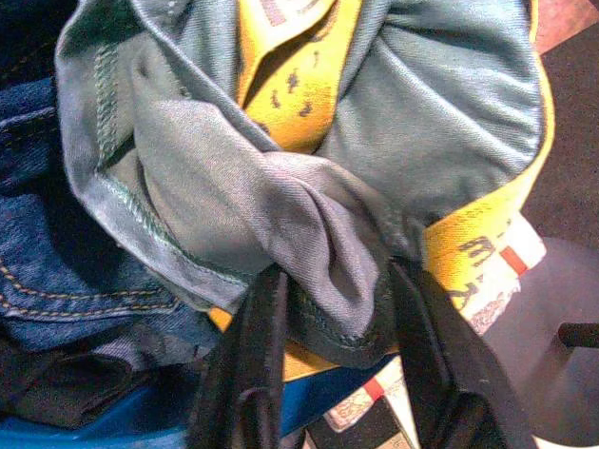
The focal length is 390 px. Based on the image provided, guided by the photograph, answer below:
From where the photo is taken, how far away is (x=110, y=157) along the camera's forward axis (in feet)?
0.36

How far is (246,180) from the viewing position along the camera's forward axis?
0.09m

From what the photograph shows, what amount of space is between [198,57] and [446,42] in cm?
6.1

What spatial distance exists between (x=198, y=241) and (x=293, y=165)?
35 mm

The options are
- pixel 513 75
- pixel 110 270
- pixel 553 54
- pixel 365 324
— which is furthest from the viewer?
pixel 553 54

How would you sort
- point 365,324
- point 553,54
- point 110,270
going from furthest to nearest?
1. point 553,54
2. point 110,270
3. point 365,324

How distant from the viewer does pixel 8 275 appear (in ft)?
0.42

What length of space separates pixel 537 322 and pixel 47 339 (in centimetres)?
67.1

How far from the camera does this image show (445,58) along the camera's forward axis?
0.09 metres

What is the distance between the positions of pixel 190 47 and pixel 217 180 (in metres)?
0.04

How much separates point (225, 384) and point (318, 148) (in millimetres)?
74

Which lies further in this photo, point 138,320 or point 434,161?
point 138,320

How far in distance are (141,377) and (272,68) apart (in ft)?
0.42

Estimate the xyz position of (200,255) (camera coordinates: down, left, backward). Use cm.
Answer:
(0.9, 3.0, -11.5)

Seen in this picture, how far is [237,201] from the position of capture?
0.309 feet

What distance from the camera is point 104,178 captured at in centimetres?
10.9

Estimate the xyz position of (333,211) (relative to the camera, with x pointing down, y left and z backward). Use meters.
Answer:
(-0.003, -0.009, -0.099)

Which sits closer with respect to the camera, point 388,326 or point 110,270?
point 388,326

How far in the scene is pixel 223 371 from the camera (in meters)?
0.08

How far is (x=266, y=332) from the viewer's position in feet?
0.27

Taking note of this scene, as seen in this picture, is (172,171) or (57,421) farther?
(57,421)

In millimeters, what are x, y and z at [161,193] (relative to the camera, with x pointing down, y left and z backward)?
(-9, 40, -110)

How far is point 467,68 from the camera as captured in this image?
0.09m
